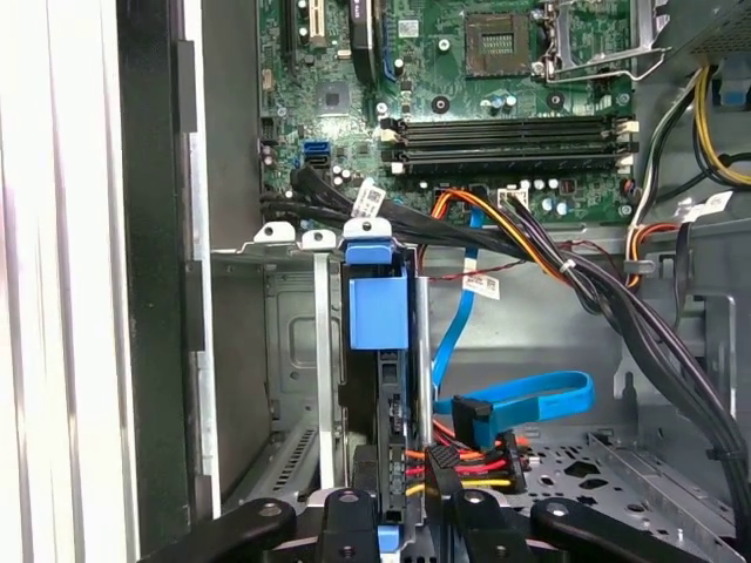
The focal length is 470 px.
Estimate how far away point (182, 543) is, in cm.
9.3
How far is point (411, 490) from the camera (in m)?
0.17
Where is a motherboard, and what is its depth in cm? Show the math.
Position in the image: (420, 96)
Opposite edges: (262, 112), (631, 112)
Apparent size = 631 − 262 = 369 px
Physical size ≈ 24.5 cm
Depth = focal length × physical size ÷ apparent size = 470 × 24.5 ÷ 369 = 31.2 cm
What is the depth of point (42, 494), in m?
0.34
